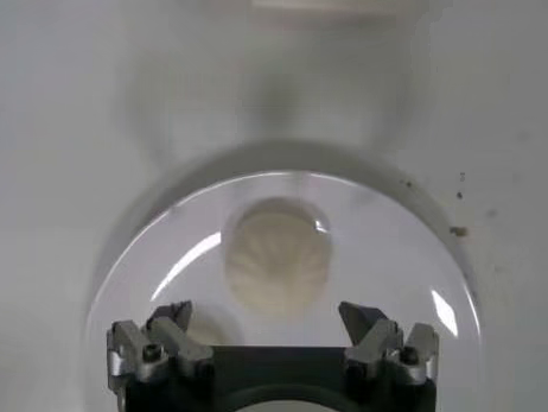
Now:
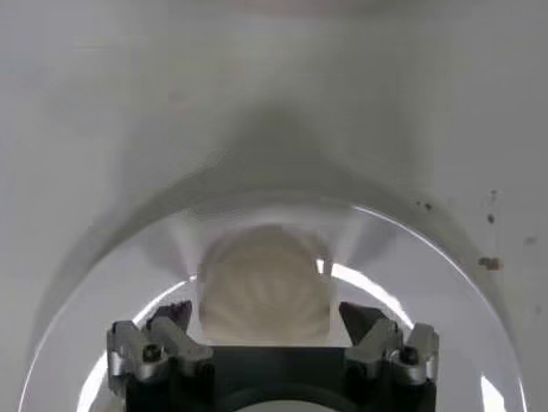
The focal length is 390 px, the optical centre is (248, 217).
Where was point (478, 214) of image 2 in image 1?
[449, 191]
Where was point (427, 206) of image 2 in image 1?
[408, 183]
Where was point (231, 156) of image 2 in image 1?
[249, 142]
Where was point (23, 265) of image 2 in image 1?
[80, 229]
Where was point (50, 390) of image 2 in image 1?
[105, 326]
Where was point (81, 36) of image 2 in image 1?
[128, 43]
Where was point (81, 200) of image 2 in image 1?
[127, 176]
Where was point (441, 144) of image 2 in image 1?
[420, 133]
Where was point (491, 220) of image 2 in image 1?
[460, 196]
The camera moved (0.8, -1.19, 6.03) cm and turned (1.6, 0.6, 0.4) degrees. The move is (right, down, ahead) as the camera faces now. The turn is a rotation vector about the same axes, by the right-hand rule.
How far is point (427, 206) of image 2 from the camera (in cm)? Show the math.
In image 1: (408, 183)
Lens distortion: small
Without the rotation = (408, 183) rotated by (-1.6, -0.6, -0.4) degrees = (403, 193)
Parallax in x = 403 - 427 = -24 px
Pixels from centre = 403 - 248 = 155 px
Depth = (focal length · move right - pixels from centre · move ahead) / parallax = (390 · 0.8 - 155 · 6.03) / (-24) = (312 - 934.65) / (-24) = -622.65 / (-24) = 25.9 cm
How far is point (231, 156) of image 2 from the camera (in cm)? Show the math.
In image 1: (249, 142)
Lens distortion: small
Without the rotation = (249, 142) rotated by (-1.6, -0.6, -0.4) degrees = (244, 153)
Parallax in x = 244 - 231 = 13 px
Pixels from centre = 244 - 248 = -4 px
Depth = (focal length · move right - pixels from centre · move ahead) / parallax = (390 · 0.8 - (-4) · 6.03) / 13 = (312 - (-24.12)) / 13 = 336.12 / 13 = 25.9 cm
